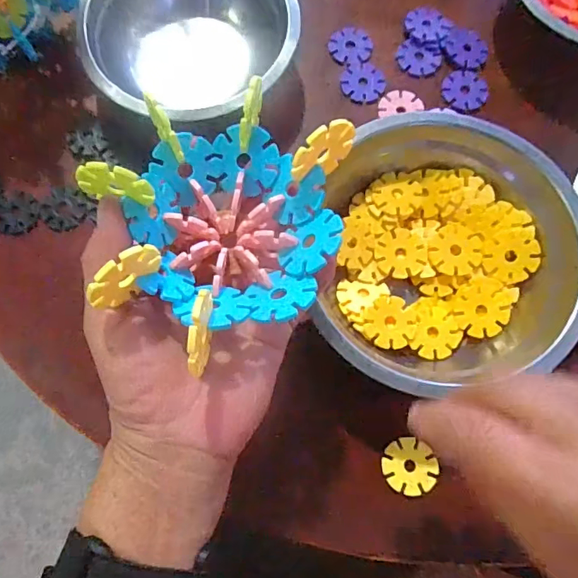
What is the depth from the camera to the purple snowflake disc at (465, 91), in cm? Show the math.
Edge pixels: (441, 91), (489, 91)
Actual span across the line of sight ≈ 3.5 cm
Apparent span = 489 − 441 = 48 px
Focal length ≈ 480 px
Depth = focal length × actual span / apparent span = 480 × 3.5 / 48 = 35.0 cm
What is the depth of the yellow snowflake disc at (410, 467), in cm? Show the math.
Edge pixels: (410, 436), (410, 497)
Actual span across the line of sight ≈ 3.6 cm
Apparent span = 497 − 436 = 61 px
Depth = focal length × actual span / apparent span = 480 × 3.6 / 61 = 28.3 cm
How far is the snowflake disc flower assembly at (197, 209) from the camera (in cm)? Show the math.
Edge pixels: (88, 302), (351, 122)
Actual span across the line of sight ≈ 13.3 cm
Apparent span = √((351 − 88)² + (302 − 122)²) = 319 px
Depth = focal length × actual span / apparent span = 480 × 13.3 / 319 = 20.0 cm
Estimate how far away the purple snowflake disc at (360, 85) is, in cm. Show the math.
Edge pixels: (339, 83), (386, 83)
Actual span across the line of sight ≈ 3.4 cm
Apparent span = 386 − 339 = 47 px
Depth = focal length × actual span / apparent span = 480 × 3.4 / 47 = 34.7 cm
